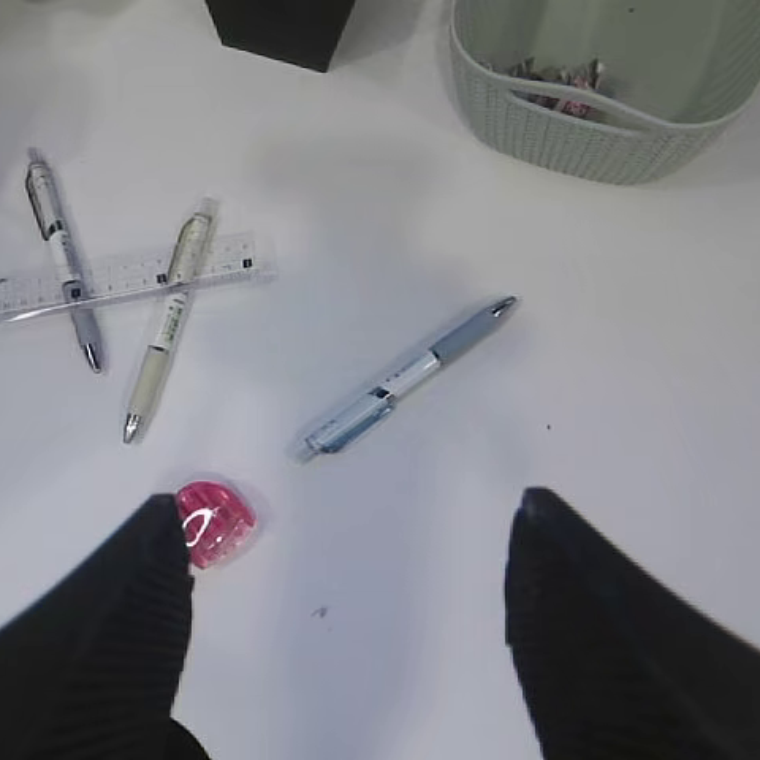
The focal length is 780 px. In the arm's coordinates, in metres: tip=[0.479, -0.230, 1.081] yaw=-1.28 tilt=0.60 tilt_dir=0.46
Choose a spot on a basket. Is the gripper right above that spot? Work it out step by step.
Basket: pixel (686, 64)
Where the gripper would land: (392, 487)
Offset right in the picture ≈ 0.173 m
Offset up in the picture ≈ 0.241 m
Picture right, in the arm's axes = (cos(yaw), sin(yaw)) = (cos(-1.28), sin(-1.28)) = (0.287, -0.958)
Picture up, in the arm's axes = (-sin(yaw), cos(yaw)) = (0.958, 0.287)
Move = offset right × picture right + offset up × picture up = 0.173 × (0.287, -0.958) + 0.241 × (0.958, 0.287) = (0.281, -0.097) m
Target = tip + move = (0.479, -0.230) + (0.281, -0.097) = (0.760, -0.327) m
Length of the move = √(0.281² + (-0.097)²) = 0.297 m
Lined up (within 0.02 m)? 0.297 ≥ 0.02, so no
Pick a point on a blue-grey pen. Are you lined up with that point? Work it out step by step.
Blue-grey pen: pixel (376, 404)
Where the gripper would land: (392, 487)
Offset right in the picture ≈ -0.008 m
Offset up in the picture ≈ 0.043 m
Picture right, in the arm's axes = (cos(yaw), sin(yaw)) = (cos(-1.28), sin(-1.28)) = (0.287, -0.958)
Picture up, in the arm's axes = (-sin(yaw), cos(yaw)) = (0.958, 0.287)
Move = offset right × picture right + offset up × picture up = -0.008 × (0.287, -0.958) + 0.043 × (0.958, 0.287) = (0.039, 0.020) m
Target = tip + move = (0.479, -0.230) + (0.039, 0.020) = (0.518, -0.210) m
Length of the move = √(0.039² + 0.020²) = 0.044 m
Lined up (within 0.02 m)? 0.044 ≥ 0.02, so no
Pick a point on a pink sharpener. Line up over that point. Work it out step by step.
Pink sharpener: pixel (217, 521)
Where the gripper would land: (392, 487)
Offset right in the picture ≈ -0.090 m
Offset up in the picture ≈ -0.017 m
Picture right, in the arm's axes = (cos(yaw), sin(yaw)) = (cos(-1.28), sin(-1.28)) = (0.287, -0.958)
Picture up, in the arm's axes = (-sin(yaw), cos(yaw)) = (0.958, 0.287)
Move = offset right × picture right + offset up × picture up = -0.090 × (0.287, -0.958) + (-0.017) × (0.958, 0.287) = (-0.042, 0.081) m
Target = tip + move = (0.479, -0.230) + (-0.042, 0.081) = (0.437, -0.149) m
Length of the move = √((-0.042)² + 0.081²) = 0.091 m
Already lined up (within 0.02 m)? 0.091 ≥ 0.02, so no
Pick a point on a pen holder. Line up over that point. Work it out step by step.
Pen holder: pixel (300, 32)
Where the gripper would land: (392, 487)
Offset right in the picture ≈ -0.049 m
Offset up in the picture ≈ 0.260 m
Picture right, in the arm's axes = (cos(yaw), sin(yaw)) = (cos(-1.28), sin(-1.28)) = (0.287, -0.958)
Picture up, in the arm's axes = (-sin(yaw), cos(yaw)) = (0.958, 0.287)
Move = offset right × picture right + offset up × picture up = -0.049 × (0.287, -0.958) + 0.260 × (0.958, 0.287) = (0.235, 0.122) m
Target = tip + move = (0.479, -0.230) + (0.235, 0.122) = (0.714, -0.108) m
Length of the move = √(0.235² + 0.122²) = 0.265 m
Already lined up (within 0.02 m)? 0.265 ≥ 0.02, so no
